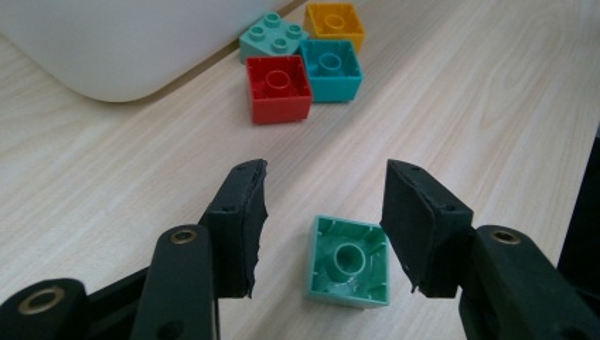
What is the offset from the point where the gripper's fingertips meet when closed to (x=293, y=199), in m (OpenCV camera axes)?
(-0.013, 0.007, 0.043)

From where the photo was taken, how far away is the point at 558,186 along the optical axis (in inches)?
7.17

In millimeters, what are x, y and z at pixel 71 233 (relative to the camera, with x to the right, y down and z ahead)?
(-101, 28, 135)

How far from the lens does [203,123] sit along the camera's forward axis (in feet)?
0.558

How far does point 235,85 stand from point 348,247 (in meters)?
0.118

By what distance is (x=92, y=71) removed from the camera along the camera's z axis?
0.138 metres

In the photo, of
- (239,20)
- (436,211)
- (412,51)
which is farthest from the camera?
(412,51)

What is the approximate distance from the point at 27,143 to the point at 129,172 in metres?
0.053

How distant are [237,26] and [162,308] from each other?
0.559 feet

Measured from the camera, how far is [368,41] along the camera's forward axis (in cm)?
22.2

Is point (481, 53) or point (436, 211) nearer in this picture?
point (436, 211)

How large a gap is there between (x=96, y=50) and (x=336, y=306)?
0.150 m

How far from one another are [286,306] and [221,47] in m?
0.147

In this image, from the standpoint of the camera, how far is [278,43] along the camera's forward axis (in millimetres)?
178

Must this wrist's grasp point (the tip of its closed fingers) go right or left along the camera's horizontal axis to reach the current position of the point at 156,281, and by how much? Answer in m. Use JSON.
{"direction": "left", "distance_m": 0.035}

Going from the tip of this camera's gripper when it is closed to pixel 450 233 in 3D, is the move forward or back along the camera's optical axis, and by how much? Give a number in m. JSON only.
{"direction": "back", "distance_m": 0.051}

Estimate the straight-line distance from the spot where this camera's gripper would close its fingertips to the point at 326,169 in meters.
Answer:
0.054

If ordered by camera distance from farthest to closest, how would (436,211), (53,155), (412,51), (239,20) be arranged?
1. (412,51)
2. (239,20)
3. (53,155)
4. (436,211)

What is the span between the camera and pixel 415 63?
21.8cm

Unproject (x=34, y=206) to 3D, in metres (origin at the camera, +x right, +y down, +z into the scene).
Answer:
(-0.120, 0.016, 0.138)

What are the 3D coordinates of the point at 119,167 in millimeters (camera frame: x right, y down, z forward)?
(-90, -1, 152)

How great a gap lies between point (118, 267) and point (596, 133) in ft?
1.022

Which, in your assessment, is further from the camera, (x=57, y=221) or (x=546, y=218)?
(x=546, y=218)

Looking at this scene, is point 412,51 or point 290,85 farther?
point 412,51

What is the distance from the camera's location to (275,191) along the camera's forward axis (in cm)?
15.6

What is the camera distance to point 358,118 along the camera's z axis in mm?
187

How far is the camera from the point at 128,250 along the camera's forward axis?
0.134m
